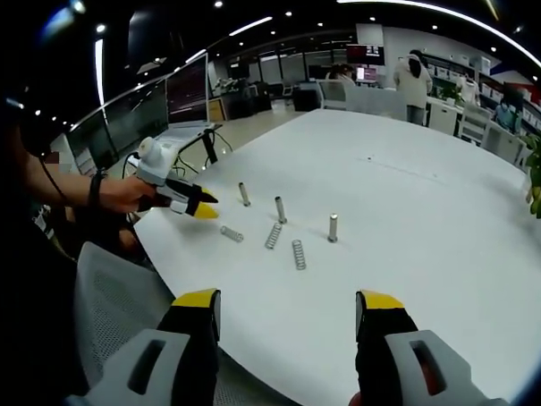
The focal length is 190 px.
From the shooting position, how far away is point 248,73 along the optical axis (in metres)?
4.626

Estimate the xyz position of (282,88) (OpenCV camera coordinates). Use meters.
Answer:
(0.285, -3.383, 4.823)

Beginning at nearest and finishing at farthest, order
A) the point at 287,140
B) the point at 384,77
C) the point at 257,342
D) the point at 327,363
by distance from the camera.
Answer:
the point at 327,363 < the point at 257,342 < the point at 287,140 < the point at 384,77

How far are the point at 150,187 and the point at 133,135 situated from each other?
5900 millimetres

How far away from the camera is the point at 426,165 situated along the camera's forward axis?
0.436m

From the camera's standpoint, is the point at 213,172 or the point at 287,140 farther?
the point at 287,140

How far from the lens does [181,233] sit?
1.324ft

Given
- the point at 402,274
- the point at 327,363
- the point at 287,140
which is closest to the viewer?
the point at 327,363

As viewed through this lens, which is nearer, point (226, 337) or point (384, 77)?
point (226, 337)

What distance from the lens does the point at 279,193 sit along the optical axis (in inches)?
17.72

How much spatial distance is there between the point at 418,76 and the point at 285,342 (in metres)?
2.679

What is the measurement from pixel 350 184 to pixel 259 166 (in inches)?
11.03

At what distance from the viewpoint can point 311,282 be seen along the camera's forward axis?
0.261 meters

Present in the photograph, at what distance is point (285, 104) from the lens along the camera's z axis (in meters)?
4.895

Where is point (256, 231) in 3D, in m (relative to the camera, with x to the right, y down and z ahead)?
(-0.028, 0.055, 0.368)

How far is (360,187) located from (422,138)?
0.564m

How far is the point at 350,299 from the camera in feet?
0.736

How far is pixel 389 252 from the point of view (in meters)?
0.264

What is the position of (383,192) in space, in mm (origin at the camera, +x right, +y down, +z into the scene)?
(259, -26, 381)

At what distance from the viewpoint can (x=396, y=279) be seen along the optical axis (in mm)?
224

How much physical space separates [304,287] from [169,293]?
0.256 m

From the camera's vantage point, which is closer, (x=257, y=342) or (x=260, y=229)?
(x=257, y=342)

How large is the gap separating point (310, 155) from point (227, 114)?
487.2cm
